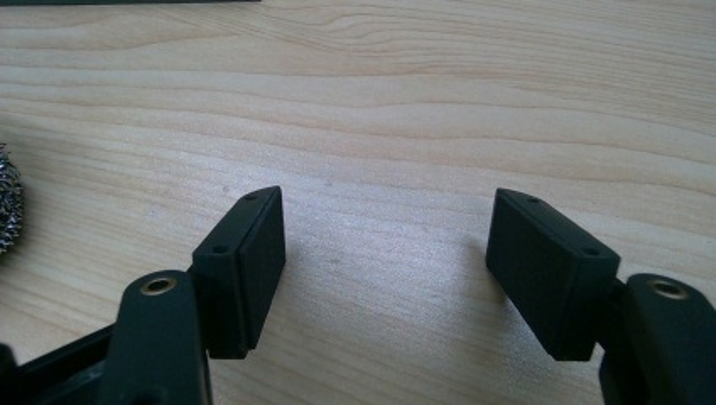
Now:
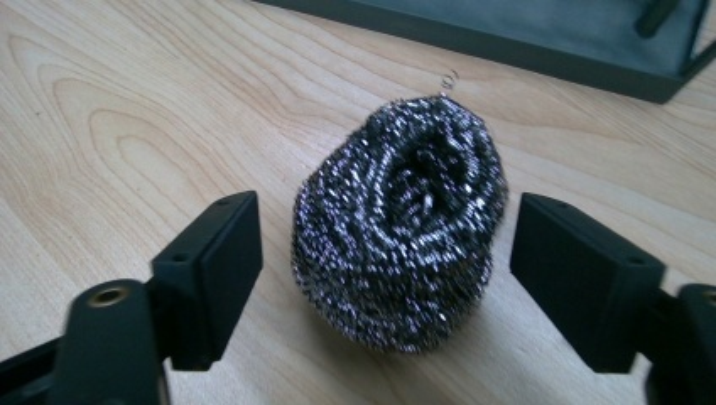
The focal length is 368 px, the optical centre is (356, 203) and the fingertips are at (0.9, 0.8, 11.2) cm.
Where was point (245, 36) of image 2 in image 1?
out of view
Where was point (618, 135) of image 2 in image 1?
[219, 33]
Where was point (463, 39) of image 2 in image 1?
out of view
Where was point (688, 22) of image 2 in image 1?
out of view
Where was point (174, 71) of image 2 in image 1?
out of view
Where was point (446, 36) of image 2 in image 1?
out of view
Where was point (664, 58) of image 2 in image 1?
out of view
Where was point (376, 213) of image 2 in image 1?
out of view
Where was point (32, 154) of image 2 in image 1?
out of view
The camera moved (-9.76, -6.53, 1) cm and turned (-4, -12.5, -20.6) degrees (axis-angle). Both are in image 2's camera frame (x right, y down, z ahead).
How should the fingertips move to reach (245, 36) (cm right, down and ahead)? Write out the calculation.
In image 1: out of view, so can't triangulate
Depth by eye: about 17.5 cm
Right of the camera = (x - centre x) * depth / focal length = (245 - 356) * 17.5 / 368 = -5.3 cm
Down from the camera = (y - centre y) * depth / focal length = (36 - 203) * 17.5 / 368 = -7.9 cm
From the fingertips = (right, down, depth) - fingertips = (-5.3, -7.9, 17.5) - (0.9, 0.8, 11.2) = (-6.2, -8.7, 6.3) cm
Would the fingertips close on that exact spot? no
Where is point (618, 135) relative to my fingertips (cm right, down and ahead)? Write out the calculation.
In image 1: (219, 33)
Lens distortion: small
With the camera's turn undone = (219, 33) rotated by (4, 12.5, 20.6) degrees = (371, -15)
Parallax in x = 371 - 618 = -247 px
Pixels from centre = 371 - 356 = 15 px
Depth = (focal length * move right - pixels from centre * move ahead) / parallax = (368 * (-9.76) - 15 * 1) / (-247) = (-3591.68 - 15) / (-247) = -3606.68 / (-247) = 14.6 cm
Right of the camera = (x - centre x) * depth / focal length = (618 - 356) * 14.6 / 368 = 10.4 cm
Down from the camera = (y - centre y) * depth / focal length = (135 - 203) * 14.6 / 368 = -2.7 cm
From the fingertips = (right, down, depth) - fingertips = (10.4, -2.7, 14.6) - (0.9, 0.8, 11.2) = (9.5, -3.5, 3.4) cm
Would the fingertips close on that exact spot? no
